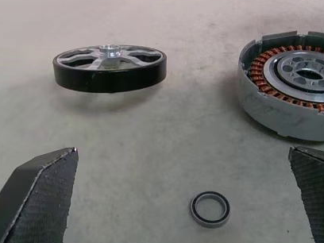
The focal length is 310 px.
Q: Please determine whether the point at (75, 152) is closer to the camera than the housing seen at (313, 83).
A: Yes.
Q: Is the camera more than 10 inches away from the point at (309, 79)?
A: No.
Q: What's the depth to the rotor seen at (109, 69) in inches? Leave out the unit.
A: 7.9
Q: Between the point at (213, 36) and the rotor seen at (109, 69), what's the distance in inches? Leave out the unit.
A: 5.6
